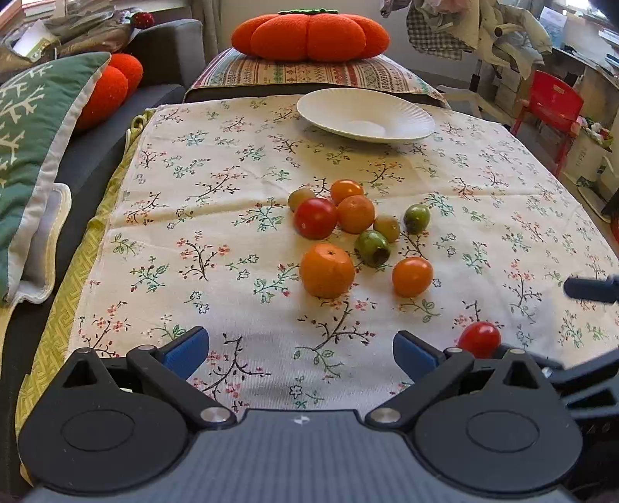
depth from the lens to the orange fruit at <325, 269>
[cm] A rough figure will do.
21
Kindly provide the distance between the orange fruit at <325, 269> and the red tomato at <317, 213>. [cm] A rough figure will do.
7
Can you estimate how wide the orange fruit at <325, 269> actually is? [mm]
42
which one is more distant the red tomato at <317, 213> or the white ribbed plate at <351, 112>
white ribbed plate
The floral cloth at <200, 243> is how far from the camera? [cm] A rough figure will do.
26
